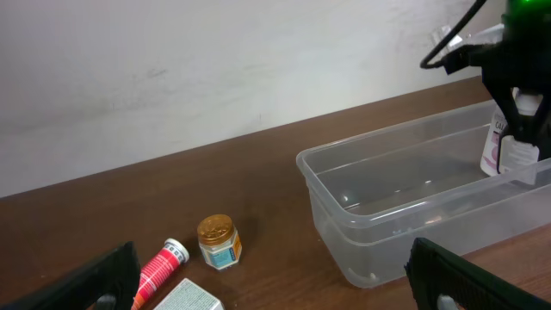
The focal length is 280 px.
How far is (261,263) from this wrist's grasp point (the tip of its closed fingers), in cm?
23.7

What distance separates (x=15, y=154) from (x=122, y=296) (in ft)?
2.083

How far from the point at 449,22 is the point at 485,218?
0.610 meters

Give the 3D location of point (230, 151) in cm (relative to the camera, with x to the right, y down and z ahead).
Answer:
(-9.5, -0.8, 57.6)

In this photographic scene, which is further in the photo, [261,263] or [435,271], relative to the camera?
[261,263]

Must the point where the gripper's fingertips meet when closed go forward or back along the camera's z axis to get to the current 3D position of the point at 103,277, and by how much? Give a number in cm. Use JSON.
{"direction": "back", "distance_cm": 1.9}

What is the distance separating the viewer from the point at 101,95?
52.8cm

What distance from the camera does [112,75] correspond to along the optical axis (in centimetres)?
52.0

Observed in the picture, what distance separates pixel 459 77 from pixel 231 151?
0.646 metres

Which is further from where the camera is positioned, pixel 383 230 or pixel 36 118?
pixel 36 118

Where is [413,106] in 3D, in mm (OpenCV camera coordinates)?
(316, -114, 642)

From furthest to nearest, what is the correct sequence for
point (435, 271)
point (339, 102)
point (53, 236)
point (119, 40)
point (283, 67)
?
point (339, 102), point (283, 67), point (119, 40), point (53, 236), point (435, 271)

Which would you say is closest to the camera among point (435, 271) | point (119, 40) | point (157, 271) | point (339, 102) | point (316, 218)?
point (435, 271)

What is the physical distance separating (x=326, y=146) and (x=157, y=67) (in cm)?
39.4

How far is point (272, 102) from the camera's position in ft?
2.074

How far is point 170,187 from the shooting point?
0.490 metres

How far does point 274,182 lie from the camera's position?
1.484ft

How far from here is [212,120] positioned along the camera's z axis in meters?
0.610

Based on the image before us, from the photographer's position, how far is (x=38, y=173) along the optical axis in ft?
1.817

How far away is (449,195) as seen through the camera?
0.233 metres

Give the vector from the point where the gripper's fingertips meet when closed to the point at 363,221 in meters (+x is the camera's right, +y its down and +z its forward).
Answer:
(0.070, 0.018, 0.126)

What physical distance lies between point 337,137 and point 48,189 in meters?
0.589

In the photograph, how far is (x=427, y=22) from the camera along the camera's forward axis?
65.9cm

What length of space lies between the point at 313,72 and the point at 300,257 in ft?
1.448

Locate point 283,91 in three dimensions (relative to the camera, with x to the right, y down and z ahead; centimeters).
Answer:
(1.5, -14.4, 62.8)

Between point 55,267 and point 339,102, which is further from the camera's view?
point 339,102

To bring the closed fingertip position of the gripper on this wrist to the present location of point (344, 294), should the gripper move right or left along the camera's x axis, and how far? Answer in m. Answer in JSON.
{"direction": "right", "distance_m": 0.066}
